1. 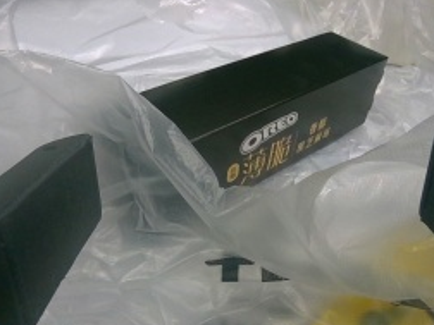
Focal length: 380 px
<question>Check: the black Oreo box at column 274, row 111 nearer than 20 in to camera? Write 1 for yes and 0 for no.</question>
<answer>1</answer>
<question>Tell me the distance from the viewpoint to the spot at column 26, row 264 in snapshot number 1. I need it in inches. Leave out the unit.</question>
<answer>2.7</answer>
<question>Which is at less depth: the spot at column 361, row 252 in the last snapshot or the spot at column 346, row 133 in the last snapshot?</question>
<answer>spot at column 361, row 252 in the last snapshot</answer>
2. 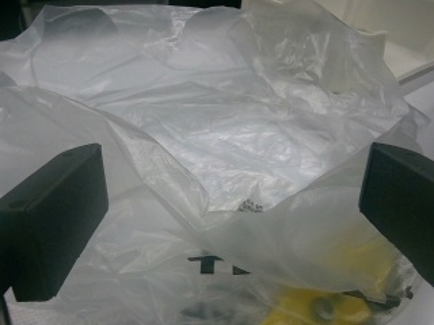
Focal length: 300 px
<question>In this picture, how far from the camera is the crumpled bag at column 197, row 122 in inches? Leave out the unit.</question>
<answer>11.1</answer>
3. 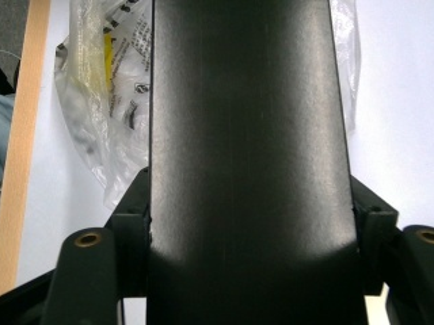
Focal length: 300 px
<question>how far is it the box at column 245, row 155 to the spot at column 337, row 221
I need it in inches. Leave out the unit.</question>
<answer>1.1</answer>
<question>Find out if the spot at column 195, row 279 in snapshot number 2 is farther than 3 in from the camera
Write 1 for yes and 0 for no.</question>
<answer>1</answer>
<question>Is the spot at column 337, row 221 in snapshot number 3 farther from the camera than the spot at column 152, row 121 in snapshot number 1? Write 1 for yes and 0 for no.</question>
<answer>0</answer>
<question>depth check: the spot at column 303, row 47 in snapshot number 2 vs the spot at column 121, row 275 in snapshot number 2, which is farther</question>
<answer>spot at column 303, row 47 in snapshot number 2</answer>
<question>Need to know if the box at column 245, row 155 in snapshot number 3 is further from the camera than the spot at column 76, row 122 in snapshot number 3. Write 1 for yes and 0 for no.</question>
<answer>0</answer>
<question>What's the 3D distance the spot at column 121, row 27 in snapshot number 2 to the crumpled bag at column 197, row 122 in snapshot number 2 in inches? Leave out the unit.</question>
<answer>4.1</answer>
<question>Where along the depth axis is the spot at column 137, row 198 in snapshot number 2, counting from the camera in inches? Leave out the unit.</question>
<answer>5.4</answer>
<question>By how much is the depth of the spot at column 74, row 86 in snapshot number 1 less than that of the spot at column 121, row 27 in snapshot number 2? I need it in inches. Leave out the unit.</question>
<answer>4.0</answer>
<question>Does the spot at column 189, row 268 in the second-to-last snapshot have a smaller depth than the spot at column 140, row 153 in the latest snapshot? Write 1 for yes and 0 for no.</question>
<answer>1</answer>
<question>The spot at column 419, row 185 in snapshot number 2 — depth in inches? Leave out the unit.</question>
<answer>2.9</answer>
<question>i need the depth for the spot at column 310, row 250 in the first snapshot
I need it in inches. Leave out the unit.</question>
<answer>4.5</answer>
